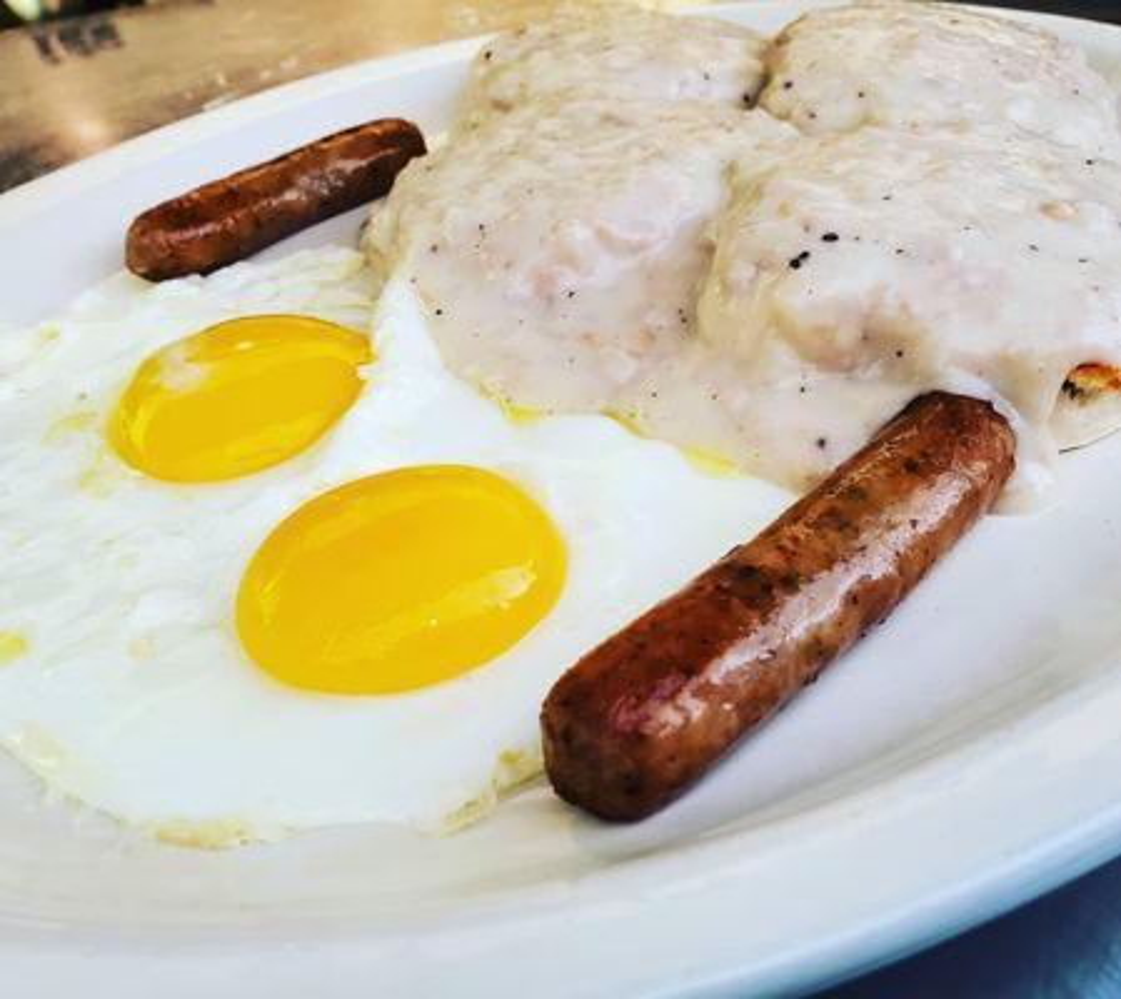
| the browned sausage link at column 772, row 613 distance from viewpoint | 238 millimeters |
| the spot at pixel column 213, row 365 distance from viewpoint | 328 millimeters |
| the spot at pixel column 300, row 443 distance from viewpoint | 310 millimeters |
| the spot at pixel column 1049, row 350 distance from viewpoint | 277 millimeters |
| the spot at pixel column 1087, row 355 distance from viewpoint | 278 millimeters |
| Euclidean the browned sausage link at column 772, row 613–the spot at pixel column 1049, row 350 | 73 millimeters |
